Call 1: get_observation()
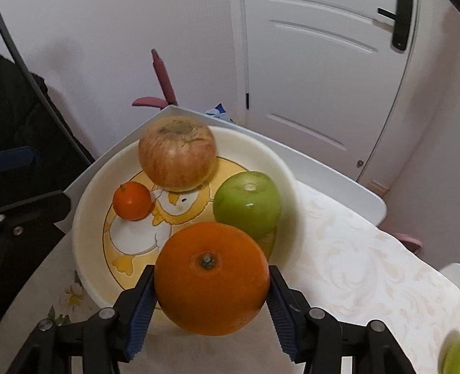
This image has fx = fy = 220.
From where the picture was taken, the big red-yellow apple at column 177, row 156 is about 0.16 m away.
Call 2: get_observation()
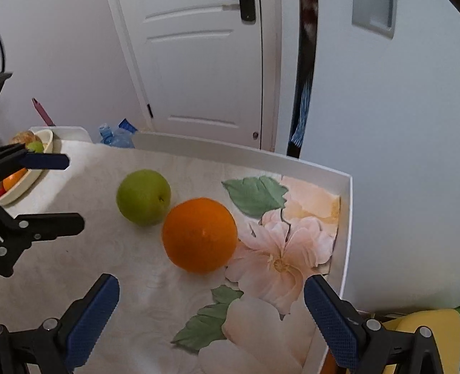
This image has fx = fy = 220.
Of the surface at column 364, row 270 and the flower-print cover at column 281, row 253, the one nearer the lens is the flower-print cover at column 281, row 253.
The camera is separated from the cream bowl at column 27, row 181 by 0.25 m.
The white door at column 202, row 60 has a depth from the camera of 0.99 m.
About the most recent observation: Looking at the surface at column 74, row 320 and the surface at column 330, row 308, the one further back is the surface at column 330, row 308.
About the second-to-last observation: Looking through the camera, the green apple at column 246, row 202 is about 0.15 m away.
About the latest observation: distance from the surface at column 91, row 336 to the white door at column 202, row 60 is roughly 1.18 m
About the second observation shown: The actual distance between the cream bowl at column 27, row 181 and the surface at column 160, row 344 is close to 0.33 m.
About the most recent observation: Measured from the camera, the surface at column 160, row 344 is 0.13 m away.
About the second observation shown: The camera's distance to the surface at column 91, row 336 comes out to 0.06 m.
